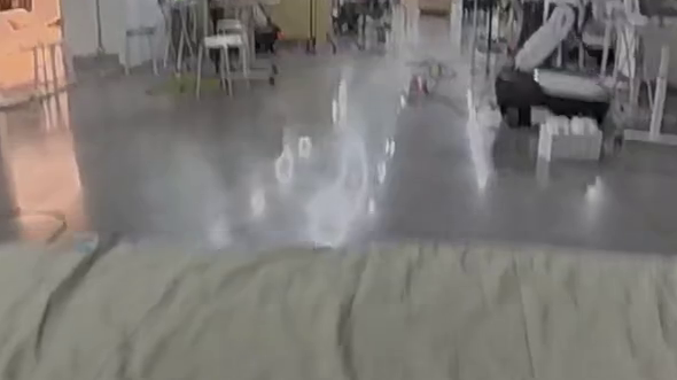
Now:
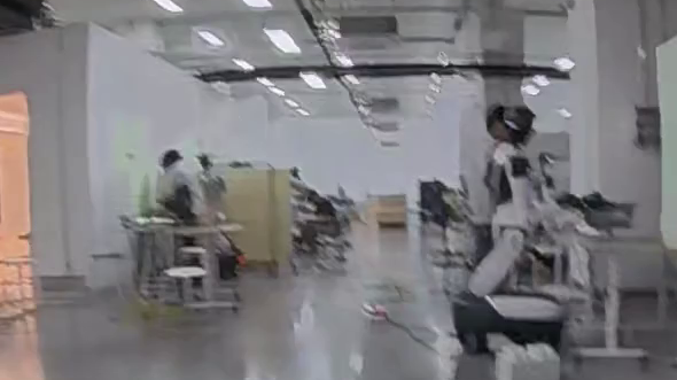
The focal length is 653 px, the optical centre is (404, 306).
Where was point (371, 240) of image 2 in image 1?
[412, 25]
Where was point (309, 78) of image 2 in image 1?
out of view
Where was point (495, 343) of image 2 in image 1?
[538, 117]
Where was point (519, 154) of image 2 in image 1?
out of view
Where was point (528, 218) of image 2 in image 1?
out of view
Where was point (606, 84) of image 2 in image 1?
out of view
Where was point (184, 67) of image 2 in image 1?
out of view
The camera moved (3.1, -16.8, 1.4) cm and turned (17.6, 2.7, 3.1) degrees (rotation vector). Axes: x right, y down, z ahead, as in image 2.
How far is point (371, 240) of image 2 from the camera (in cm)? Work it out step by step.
In image 1: (412, 25)
Lens distortion: too large to triangulate
Depth ≈ 686.9 cm
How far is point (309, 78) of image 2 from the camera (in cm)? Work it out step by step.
In image 1: out of view, so can't triangulate
Depth ≈ 701.0 cm
